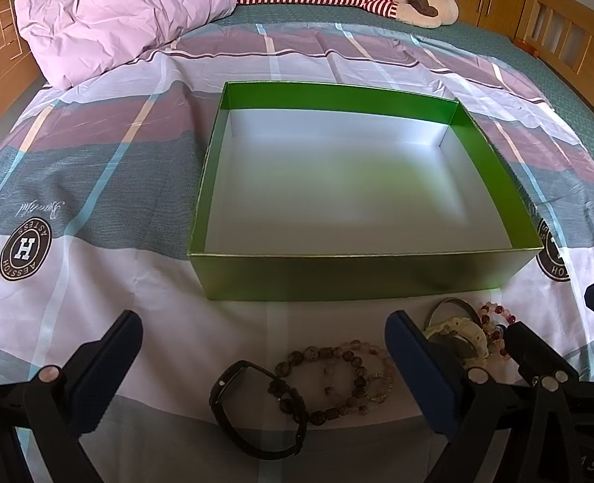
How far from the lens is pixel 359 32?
0.579 m

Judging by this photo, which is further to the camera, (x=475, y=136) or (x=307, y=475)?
(x=475, y=136)

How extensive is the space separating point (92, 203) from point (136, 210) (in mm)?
60

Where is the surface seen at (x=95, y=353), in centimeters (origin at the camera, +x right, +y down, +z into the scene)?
(-5.8, 3.4, 6.9)

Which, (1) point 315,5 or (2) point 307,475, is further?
(1) point 315,5

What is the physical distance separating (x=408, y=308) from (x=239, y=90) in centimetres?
26.3

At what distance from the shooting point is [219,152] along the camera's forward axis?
255 mm

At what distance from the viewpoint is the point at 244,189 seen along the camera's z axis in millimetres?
284

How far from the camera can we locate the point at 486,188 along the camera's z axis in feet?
0.869

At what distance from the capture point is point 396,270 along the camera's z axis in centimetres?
18.9

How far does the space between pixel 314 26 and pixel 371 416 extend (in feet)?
2.443

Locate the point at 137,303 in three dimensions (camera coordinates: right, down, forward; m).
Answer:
(-0.126, 0.051, 0.211)

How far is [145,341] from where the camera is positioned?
0.640 feet

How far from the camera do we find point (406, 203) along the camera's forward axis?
291mm

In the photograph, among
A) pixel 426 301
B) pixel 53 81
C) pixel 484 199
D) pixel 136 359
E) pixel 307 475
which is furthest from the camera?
pixel 53 81

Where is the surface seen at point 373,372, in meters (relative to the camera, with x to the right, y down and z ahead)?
(0.058, 0.097, 0.202)

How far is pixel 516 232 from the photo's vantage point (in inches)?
8.75

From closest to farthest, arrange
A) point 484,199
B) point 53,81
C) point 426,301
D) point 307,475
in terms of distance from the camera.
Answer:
1. point 307,475
2. point 426,301
3. point 484,199
4. point 53,81

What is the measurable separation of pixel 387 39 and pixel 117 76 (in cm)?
60.0

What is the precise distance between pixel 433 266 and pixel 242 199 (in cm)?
17.9

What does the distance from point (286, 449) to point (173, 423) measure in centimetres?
8.0

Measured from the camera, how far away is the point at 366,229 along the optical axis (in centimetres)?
27.0
